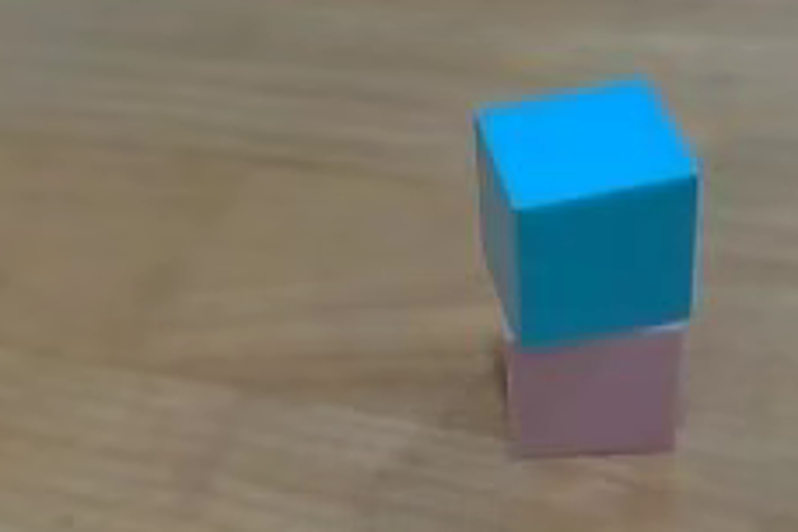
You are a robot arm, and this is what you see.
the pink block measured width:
3.1 cm
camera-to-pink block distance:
24.5 cm
